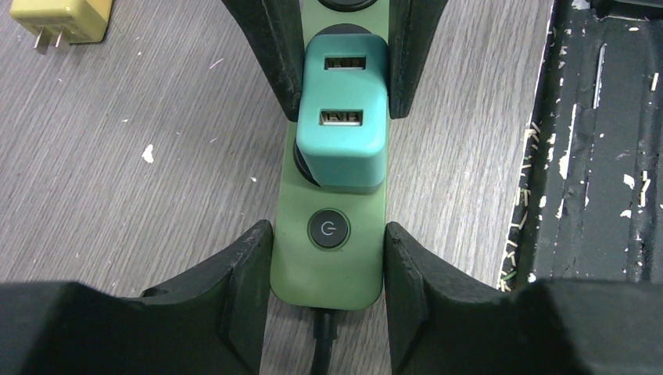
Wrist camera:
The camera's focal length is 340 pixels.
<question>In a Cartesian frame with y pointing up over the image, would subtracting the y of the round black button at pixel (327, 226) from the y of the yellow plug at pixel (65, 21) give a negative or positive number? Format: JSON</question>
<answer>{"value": "positive"}</answer>
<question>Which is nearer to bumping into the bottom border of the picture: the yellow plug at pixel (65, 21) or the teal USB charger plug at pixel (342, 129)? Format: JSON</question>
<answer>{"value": "the teal USB charger plug"}</answer>
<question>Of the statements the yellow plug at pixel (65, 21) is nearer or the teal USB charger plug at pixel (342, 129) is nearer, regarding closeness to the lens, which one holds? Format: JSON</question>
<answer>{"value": "the teal USB charger plug is nearer"}</answer>
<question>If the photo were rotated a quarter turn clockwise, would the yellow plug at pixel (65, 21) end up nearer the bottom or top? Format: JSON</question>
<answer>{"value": "top"}</answer>
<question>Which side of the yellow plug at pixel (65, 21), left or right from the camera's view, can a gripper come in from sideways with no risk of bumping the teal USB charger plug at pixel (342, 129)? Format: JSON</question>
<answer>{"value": "left"}</answer>
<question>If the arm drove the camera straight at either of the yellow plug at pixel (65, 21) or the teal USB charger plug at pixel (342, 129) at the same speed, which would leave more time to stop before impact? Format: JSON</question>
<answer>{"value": "the yellow plug"}</answer>
